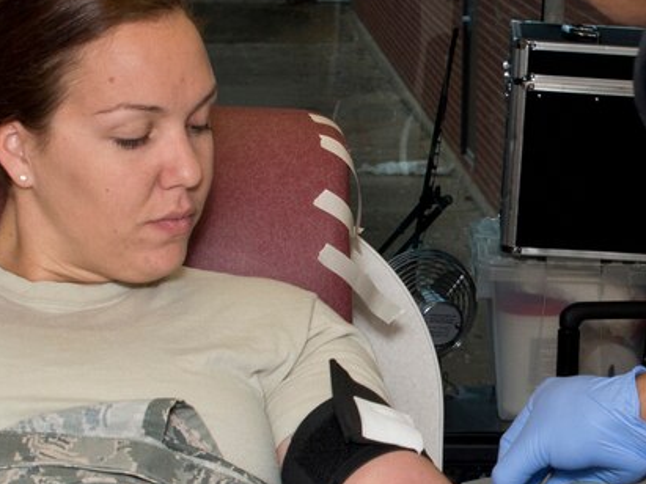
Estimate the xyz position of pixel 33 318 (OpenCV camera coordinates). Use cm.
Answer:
(-34, 9, 182)

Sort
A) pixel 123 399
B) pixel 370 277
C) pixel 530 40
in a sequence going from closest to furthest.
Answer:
pixel 123 399, pixel 370 277, pixel 530 40

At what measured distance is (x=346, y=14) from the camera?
4.36 m

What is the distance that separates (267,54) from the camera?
4.38 m

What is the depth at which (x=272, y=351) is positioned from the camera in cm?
180

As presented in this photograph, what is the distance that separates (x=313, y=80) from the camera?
4.46 meters

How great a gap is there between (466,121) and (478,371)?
0.73 m

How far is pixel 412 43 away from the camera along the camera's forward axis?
14.5 feet

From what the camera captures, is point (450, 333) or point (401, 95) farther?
point (401, 95)

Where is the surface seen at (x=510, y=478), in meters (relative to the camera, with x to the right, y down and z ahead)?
(0.21, 0.27, 1.71)

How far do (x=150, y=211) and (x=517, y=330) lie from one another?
1.41 m

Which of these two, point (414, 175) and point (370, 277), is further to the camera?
point (414, 175)

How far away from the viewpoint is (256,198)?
203 cm

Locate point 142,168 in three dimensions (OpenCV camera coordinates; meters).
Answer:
(-0.21, -0.08, 1.78)

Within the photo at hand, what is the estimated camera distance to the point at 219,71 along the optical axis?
4337mm

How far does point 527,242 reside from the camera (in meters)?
2.87

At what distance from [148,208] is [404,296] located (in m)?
0.50

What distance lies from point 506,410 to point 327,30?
65.4 inches

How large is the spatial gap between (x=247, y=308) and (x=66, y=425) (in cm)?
31

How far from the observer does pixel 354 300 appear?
215 centimetres

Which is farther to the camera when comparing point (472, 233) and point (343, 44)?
point (343, 44)

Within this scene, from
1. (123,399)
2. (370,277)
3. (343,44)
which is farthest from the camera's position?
(343,44)

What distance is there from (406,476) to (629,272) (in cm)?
136
